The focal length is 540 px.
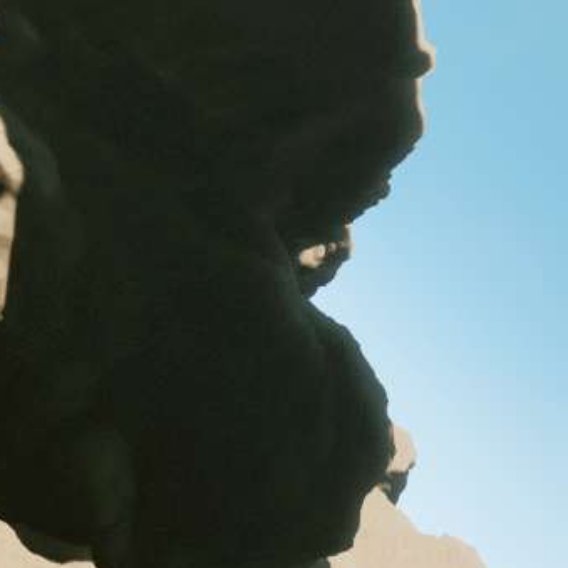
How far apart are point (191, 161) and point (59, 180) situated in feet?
31.9

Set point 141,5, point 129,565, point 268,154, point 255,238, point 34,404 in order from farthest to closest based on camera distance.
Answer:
point 255,238
point 268,154
point 141,5
point 129,565
point 34,404

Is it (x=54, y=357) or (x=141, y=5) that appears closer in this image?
(x=54, y=357)

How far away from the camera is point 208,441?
98.6ft

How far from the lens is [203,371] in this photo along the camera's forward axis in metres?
32.7

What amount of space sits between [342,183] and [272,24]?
1633 cm

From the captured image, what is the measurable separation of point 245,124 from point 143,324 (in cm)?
1330

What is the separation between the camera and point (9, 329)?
20841mm

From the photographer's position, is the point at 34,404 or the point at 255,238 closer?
the point at 34,404

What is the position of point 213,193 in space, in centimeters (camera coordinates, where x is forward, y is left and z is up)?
(3460, 458, 611)

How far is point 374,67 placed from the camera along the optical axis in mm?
34299

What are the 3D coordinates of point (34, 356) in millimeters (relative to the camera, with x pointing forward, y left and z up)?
(22477, 10020, -2691)

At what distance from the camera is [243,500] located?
2958 cm

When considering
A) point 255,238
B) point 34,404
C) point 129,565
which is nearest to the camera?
point 34,404

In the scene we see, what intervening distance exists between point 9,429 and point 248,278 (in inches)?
599

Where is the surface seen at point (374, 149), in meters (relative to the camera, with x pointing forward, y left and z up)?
(41.84, -7.27, 10.99)

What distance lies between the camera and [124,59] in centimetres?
2989

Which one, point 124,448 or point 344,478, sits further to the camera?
point 344,478

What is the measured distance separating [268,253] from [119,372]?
1317 centimetres

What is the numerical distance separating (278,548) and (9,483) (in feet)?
48.1

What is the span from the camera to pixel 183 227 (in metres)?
31.2

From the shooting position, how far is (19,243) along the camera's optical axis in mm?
20901

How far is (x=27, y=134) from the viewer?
883 inches
